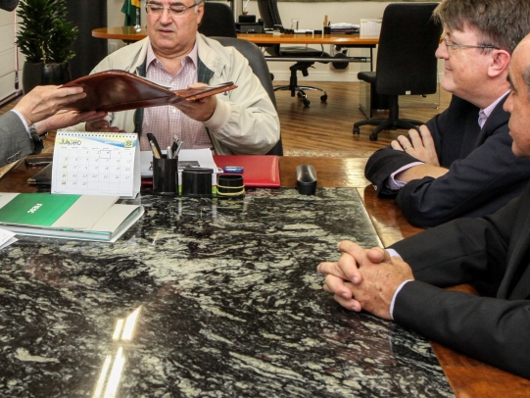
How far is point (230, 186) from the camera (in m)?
2.15
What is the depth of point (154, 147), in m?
2.26
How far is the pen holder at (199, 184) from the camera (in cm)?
217.4
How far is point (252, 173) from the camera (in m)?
2.39
